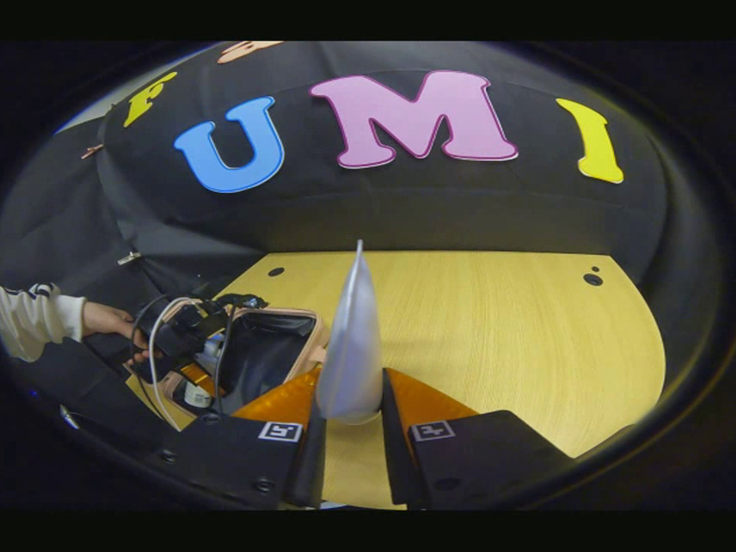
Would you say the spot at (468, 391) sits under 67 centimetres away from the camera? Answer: yes
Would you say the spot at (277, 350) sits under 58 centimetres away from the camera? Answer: yes
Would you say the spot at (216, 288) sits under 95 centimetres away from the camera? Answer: yes
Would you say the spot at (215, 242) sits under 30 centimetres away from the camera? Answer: no
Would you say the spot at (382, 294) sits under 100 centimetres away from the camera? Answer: yes
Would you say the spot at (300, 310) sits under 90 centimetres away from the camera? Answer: yes
